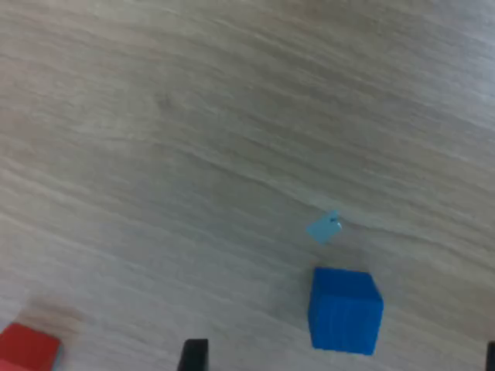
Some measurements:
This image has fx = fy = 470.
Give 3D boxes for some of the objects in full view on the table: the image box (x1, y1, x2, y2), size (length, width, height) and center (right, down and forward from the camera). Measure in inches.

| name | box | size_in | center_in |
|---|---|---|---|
| blue cube | [309, 267, 384, 355] | [1.1, 1.0, 1.0] | [1.6, 2.1, 8.1] |

